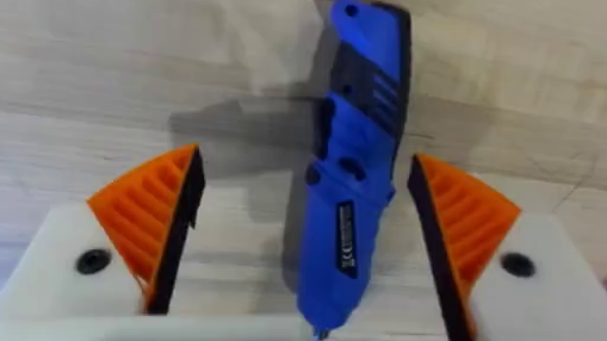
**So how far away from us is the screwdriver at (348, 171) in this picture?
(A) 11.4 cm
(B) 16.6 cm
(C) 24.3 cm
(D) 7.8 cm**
C

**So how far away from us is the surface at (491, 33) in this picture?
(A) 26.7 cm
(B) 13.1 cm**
A

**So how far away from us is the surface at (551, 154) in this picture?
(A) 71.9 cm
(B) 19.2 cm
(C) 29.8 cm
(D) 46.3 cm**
C

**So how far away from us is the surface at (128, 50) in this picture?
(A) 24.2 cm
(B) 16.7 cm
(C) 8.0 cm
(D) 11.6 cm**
A

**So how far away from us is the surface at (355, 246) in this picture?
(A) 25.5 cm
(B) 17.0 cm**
A

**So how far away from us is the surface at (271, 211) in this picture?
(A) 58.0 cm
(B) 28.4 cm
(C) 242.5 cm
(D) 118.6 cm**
B

